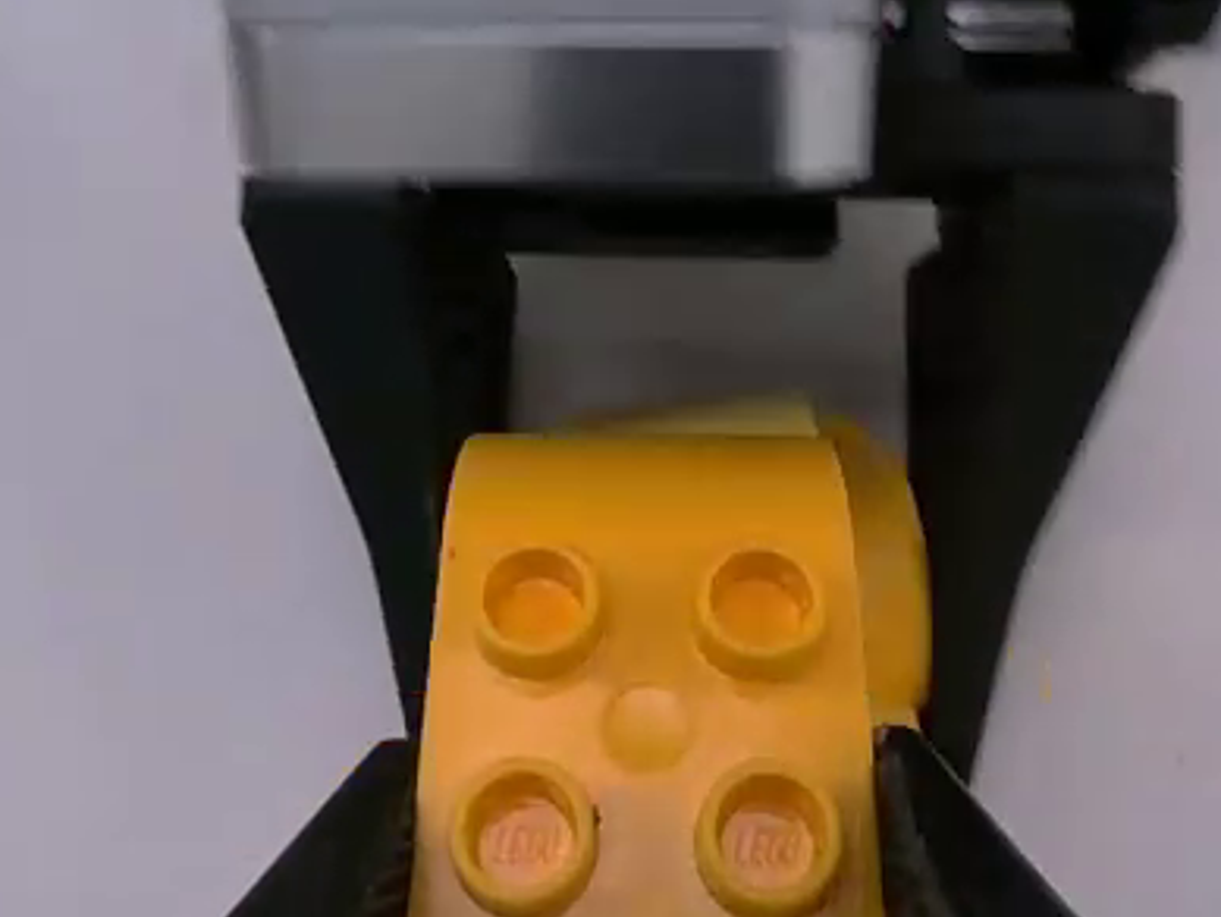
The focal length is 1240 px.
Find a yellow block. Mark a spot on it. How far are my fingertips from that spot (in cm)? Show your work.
Where the fingertips would meet: at (643, 805), depth ≈ 9.5 cm
Yellow block: at (648, 887), depth ≈ 8.1 cm
Ahead = object depth - fingertip depth = 8.1 - 9.5 = -1.4 cm
Right of the fingertips ≈ 0.0 cm
Down from the fingertips ≈ 0.1 cm
Straight-line distance = sqrt(ahead^2 + right^2 + down^2) = sqrt((-1.4)^2 + 0.0^2 + 0.1^2) = 1.4 cm
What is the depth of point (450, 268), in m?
0.144
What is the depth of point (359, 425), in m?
0.141
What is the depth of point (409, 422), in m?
0.141
